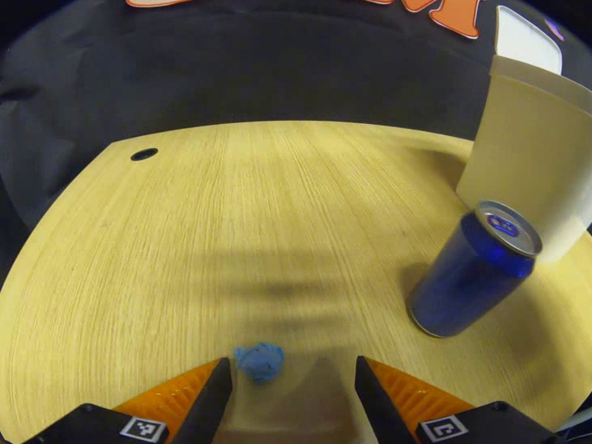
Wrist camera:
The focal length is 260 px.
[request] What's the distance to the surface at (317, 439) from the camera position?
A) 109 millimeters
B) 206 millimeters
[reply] A
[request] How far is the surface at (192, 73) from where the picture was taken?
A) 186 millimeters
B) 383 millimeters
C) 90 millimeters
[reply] B
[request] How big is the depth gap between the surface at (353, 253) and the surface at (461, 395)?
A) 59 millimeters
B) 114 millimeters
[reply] B
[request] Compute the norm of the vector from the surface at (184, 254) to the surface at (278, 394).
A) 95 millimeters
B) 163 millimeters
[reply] B
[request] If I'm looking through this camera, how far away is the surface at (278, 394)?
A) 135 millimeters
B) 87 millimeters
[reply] A
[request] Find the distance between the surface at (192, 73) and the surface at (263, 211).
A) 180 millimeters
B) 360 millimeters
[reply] B
